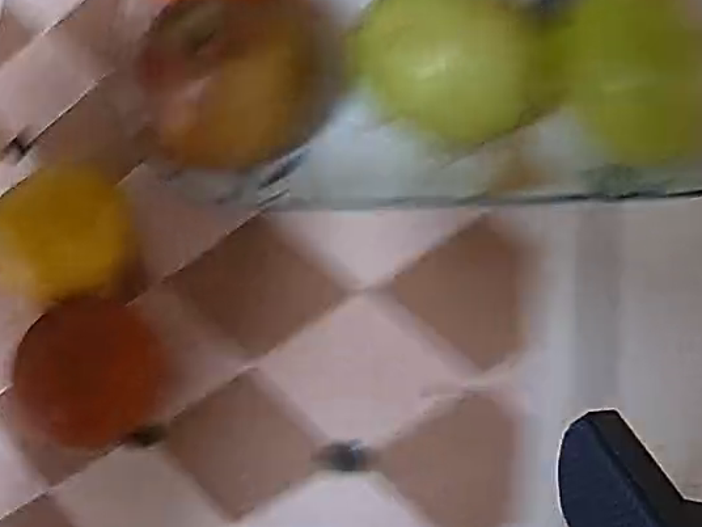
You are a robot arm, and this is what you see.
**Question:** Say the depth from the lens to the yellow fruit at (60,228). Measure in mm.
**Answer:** approximately 286mm

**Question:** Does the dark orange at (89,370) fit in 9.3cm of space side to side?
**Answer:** yes

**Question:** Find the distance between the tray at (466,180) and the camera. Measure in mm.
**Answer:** approximately 260mm

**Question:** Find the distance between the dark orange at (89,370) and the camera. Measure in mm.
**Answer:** approximately 267mm

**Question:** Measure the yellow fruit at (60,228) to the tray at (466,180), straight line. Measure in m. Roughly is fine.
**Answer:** approximately 0.14m

